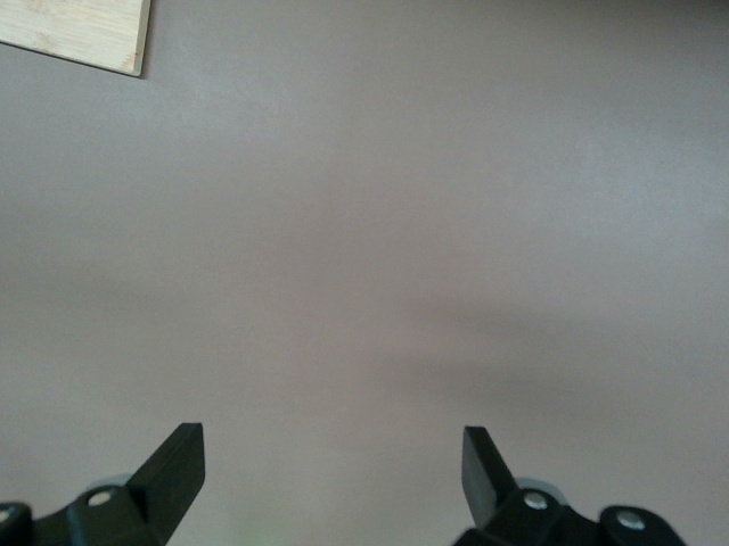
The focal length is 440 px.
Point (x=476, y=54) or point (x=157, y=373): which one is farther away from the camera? Point (x=157, y=373)
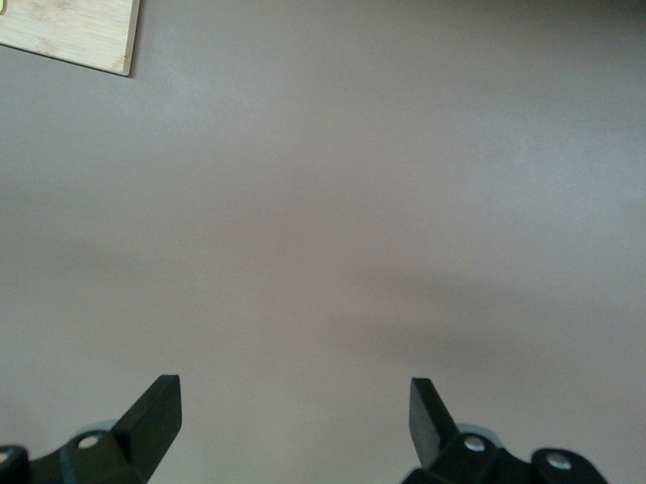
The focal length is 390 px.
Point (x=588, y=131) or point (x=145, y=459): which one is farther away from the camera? Point (x=588, y=131)
